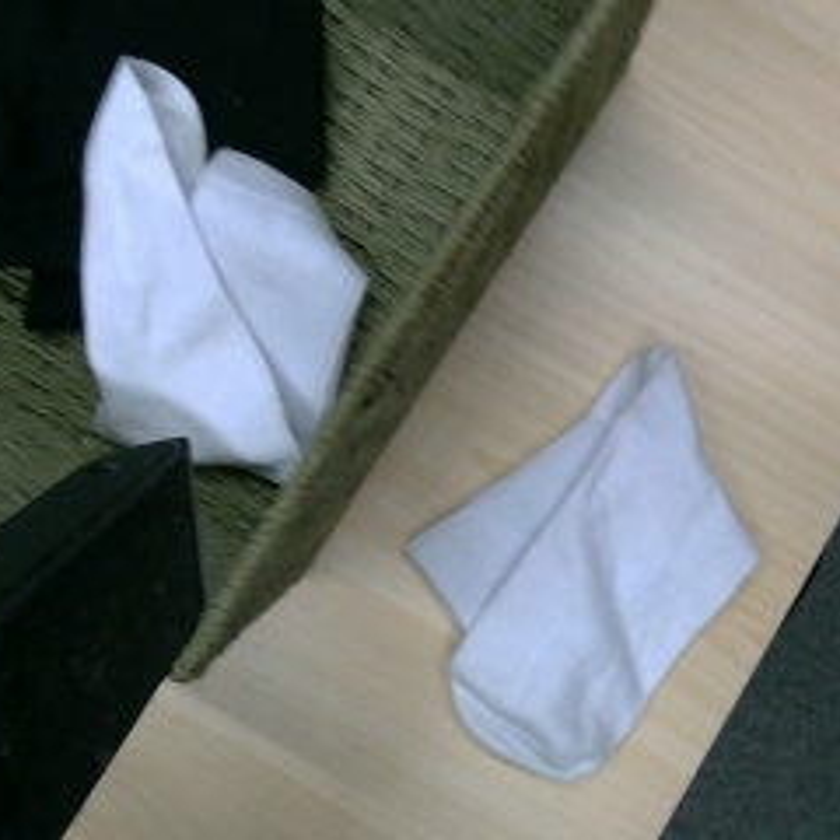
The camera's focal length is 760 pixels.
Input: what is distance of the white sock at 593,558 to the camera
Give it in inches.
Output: 12.2 inches
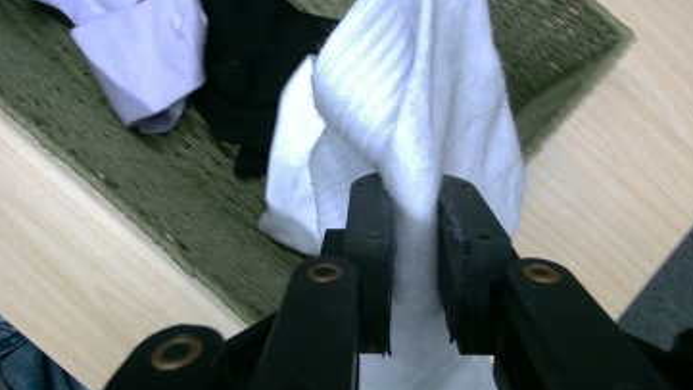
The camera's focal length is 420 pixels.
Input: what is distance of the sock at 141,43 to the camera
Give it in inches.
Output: 12.0 inches
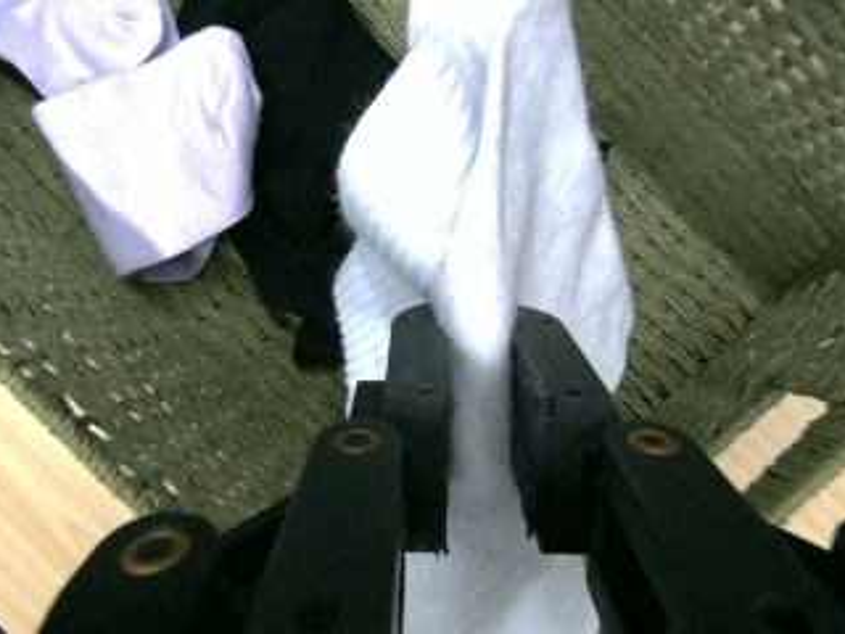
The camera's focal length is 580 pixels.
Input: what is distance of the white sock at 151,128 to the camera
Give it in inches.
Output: 9.5 inches
